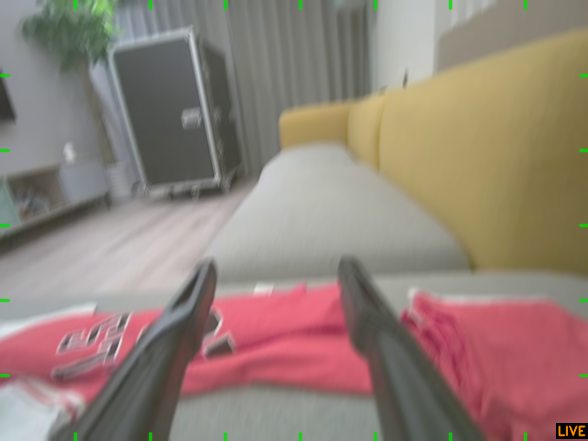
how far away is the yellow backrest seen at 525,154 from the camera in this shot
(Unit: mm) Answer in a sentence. The estimated depth of the yellow backrest seen at 525,154 from the camera is 489 millimetres.
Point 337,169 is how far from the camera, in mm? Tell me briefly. The distance from the camera to point 337,169 is 1330 millimetres.
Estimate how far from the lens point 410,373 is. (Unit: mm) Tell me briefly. The depth at point 410,373 is 63 millimetres.
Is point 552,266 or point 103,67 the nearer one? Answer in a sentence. Between point 552,266 and point 103,67, the one that comes first in depth is point 552,266.
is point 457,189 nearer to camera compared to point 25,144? Yes
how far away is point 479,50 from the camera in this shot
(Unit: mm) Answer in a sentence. In this image, the depth of point 479,50 is roughly 1201 millimetres.
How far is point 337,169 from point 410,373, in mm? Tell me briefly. Between point 337,169 and point 410,373, the distance is 1301 millimetres.
